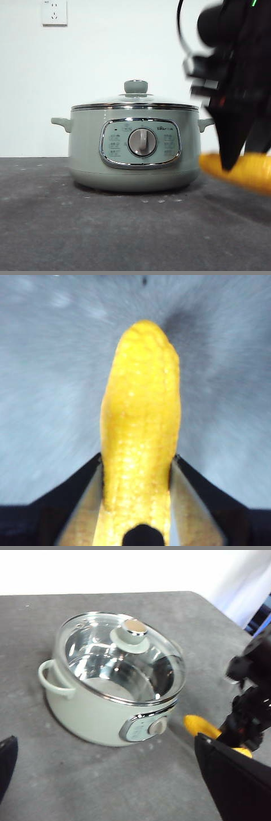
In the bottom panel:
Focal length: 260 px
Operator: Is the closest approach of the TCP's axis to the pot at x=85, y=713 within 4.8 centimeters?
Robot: no
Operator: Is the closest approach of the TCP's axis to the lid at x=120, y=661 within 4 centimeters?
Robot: no
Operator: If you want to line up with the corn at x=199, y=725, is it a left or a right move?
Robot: right
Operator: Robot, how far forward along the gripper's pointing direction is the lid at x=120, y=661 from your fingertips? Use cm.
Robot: 43.0 centimeters
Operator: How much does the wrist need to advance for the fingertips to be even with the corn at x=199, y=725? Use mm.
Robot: 328 millimeters
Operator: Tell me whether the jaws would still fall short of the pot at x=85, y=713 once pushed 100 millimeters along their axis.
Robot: yes
